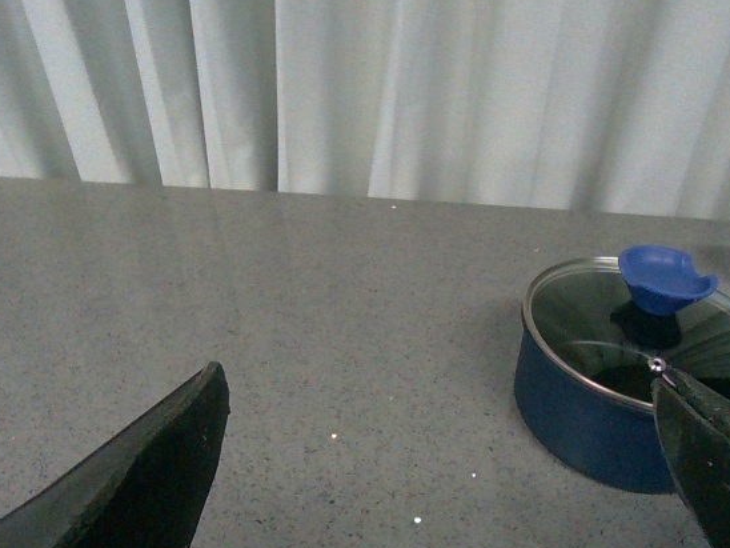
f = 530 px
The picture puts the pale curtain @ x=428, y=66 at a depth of 25.6 inches.
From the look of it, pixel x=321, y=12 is 24.4 inches from the camera.
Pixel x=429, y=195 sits 29.7 inches from the camera.
